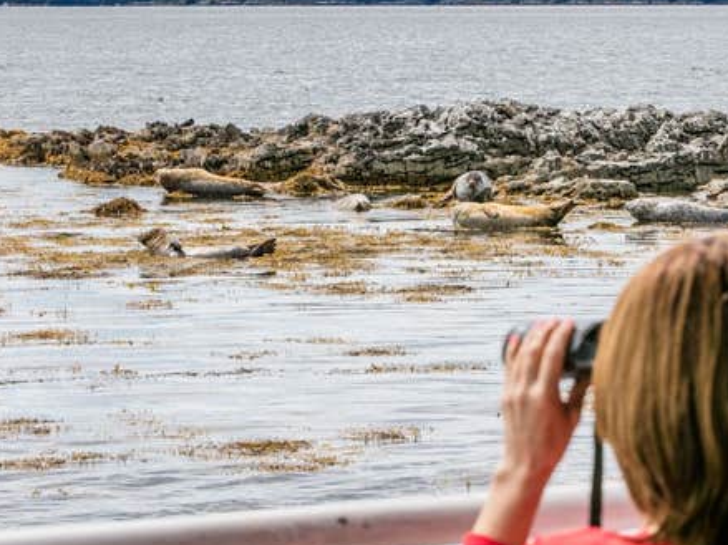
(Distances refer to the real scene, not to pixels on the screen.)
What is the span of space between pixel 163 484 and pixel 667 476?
12.6m

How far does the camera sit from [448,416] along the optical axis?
16729mm

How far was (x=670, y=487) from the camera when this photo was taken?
7.05 ft

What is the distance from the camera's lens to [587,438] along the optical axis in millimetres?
16839

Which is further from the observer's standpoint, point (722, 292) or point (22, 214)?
point (22, 214)

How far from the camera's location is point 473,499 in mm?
2755

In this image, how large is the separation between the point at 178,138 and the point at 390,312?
96.2 feet

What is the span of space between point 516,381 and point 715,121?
40357 millimetres

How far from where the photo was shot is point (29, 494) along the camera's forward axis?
14211mm

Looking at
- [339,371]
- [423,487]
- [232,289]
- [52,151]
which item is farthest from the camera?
[52,151]

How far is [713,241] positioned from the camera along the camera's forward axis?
227 centimetres

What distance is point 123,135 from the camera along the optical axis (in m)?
53.4

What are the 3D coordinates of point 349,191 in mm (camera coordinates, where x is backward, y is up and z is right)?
(-40338, 1749, -319)

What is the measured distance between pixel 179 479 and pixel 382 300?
9.74 meters

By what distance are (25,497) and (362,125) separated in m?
31.8

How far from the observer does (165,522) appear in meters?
2.74

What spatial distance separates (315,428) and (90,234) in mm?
16588

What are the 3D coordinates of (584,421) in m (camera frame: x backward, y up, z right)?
(-17.83, -1.43, 2.11)

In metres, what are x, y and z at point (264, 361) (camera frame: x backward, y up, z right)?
(-19.85, -0.94, -1.05)

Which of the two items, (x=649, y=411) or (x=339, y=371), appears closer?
(x=649, y=411)

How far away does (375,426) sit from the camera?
16394mm

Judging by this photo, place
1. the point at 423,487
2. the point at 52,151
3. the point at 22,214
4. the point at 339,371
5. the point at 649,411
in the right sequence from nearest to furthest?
the point at 649,411 < the point at 423,487 < the point at 339,371 < the point at 22,214 < the point at 52,151
